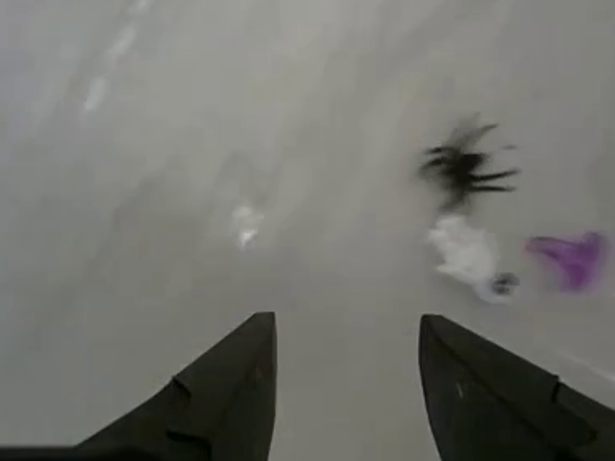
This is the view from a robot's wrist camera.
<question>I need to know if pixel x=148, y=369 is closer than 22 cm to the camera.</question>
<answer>Yes</answer>
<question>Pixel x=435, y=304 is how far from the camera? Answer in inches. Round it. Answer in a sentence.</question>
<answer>The distance between the lens and pixel x=435, y=304 is 7 in.</answer>
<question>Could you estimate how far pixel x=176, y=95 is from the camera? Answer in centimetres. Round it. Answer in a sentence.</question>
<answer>Relative to the camera, pixel x=176, y=95 sits at a depth of 16 cm.</answer>
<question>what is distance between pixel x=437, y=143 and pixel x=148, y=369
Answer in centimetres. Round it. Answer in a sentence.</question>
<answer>The 3D distance between pixel x=437, y=143 and pixel x=148, y=369 comes to 12 cm.</answer>
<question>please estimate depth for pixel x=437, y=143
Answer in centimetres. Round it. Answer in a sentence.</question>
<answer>The distance between the lens and pixel x=437, y=143 is 18 cm.</answer>
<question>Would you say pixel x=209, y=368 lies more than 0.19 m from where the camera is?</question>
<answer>No</answer>
